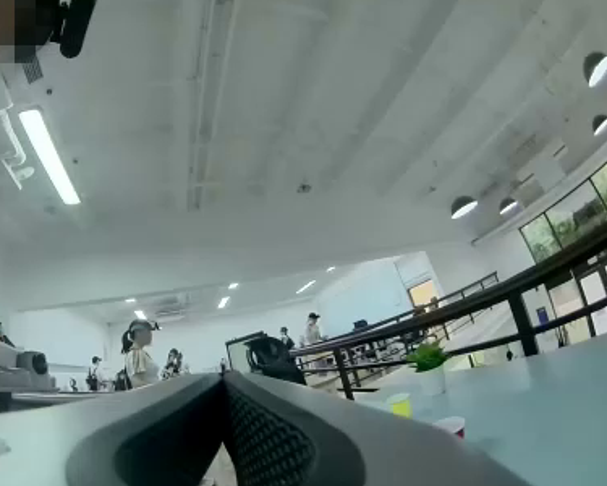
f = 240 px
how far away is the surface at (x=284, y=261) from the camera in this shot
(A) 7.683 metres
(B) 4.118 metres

B

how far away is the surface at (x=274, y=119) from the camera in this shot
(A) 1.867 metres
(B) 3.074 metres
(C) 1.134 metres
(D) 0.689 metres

B

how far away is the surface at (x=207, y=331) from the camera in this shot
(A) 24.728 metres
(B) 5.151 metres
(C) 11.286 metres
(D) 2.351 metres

B

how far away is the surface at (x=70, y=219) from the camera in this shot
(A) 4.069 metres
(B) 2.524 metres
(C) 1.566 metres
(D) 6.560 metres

B

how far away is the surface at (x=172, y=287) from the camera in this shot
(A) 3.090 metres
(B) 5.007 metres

A

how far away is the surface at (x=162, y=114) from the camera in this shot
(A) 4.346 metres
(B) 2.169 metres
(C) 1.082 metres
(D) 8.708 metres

B

